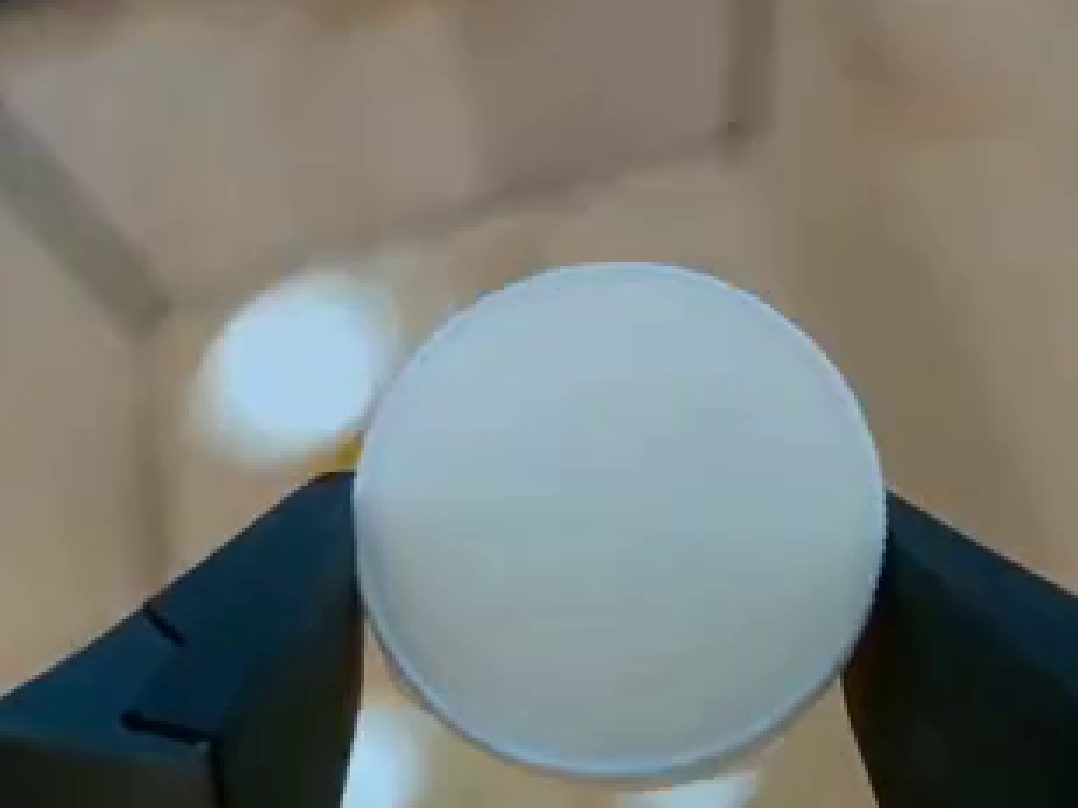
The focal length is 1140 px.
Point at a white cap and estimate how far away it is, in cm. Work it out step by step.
Pixel: (617, 470)
Opposite edges: (619, 264), (619, 778)
Size in the image = 778 − 264 = 514 px
Real size ≈ 4.4 cm
Distance from the camera = focal length × real size ÷ size in the image = 1140 × 4.4 ÷ 514 = 9.8 cm
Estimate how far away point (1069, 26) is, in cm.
41.5
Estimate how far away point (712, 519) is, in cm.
9.7
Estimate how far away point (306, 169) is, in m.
0.438
